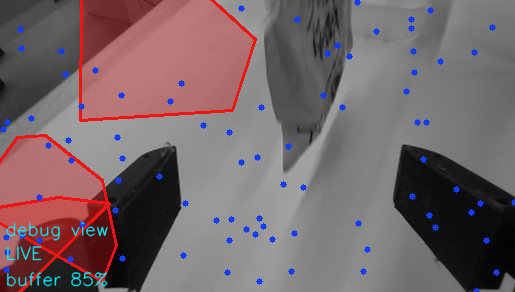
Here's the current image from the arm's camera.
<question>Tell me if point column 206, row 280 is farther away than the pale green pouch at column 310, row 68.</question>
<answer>Yes</answer>
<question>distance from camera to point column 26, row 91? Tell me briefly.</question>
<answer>The depth of point column 26, row 91 is 142 centimetres.</answer>
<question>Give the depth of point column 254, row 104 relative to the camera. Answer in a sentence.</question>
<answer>The z-distance from the camera to point column 254, row 104 is 32 centimetres.</answer>
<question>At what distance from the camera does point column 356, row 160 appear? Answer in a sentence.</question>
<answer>In this image, the depth of point column 356, row 160 is roughly 26 centimetres.</answer>
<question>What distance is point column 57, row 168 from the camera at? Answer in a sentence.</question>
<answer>Measured from the camera, point column 57, row 168 is 31 centimetres away.</answer>
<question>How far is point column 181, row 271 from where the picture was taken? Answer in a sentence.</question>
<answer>Point column 181, row 271 lies at roughly 23 centimetres from the camera.</answer>
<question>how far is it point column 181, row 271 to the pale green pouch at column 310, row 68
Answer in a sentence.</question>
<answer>The pale green pouch at column 310, row 68 lies at a distance from point column 181, row 271 of about 19 centimetres.</answer>
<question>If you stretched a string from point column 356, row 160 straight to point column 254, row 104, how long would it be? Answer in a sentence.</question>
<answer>In the real scene, point column 356, row 160 and point column 254, row 104 are separated by 13 centimetres, point to point.</answer>
